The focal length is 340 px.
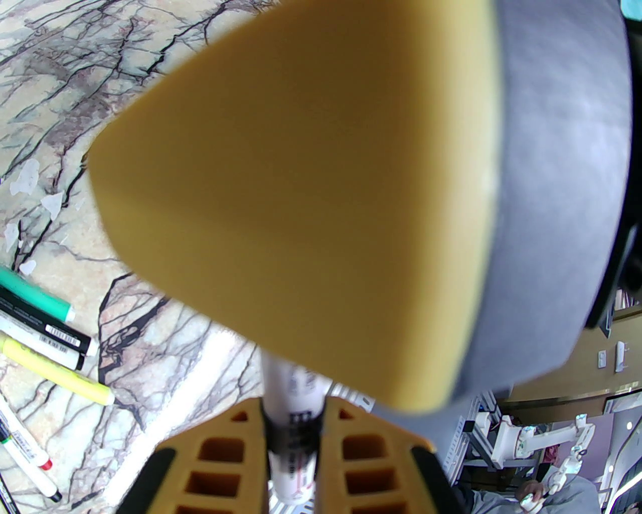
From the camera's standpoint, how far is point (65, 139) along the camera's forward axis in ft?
0.753

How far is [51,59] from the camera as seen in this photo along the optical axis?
21.9 centimetres

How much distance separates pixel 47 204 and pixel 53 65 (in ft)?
0.490

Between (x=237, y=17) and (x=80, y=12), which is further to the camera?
(x=237, y=17)

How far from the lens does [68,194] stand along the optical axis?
0.746ft

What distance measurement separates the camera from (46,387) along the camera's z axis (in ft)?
0.598

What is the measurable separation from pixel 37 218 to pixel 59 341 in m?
0.099

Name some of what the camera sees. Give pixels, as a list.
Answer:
- white pen [292, 382]

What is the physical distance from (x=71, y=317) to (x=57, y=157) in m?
0.136

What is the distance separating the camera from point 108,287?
23.8 cm

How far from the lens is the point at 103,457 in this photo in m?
0.193

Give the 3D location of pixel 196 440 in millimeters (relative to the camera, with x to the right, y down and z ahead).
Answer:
(-22, 45, 65)

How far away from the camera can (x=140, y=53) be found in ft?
0.953

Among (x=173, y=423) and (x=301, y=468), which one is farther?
(x=173, y=423)

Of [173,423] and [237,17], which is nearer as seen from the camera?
[173,423]

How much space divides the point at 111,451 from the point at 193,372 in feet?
0.355

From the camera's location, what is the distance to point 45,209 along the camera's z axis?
211 mm

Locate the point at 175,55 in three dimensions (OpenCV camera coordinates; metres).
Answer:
(-0.135, -0.220, 0.320)
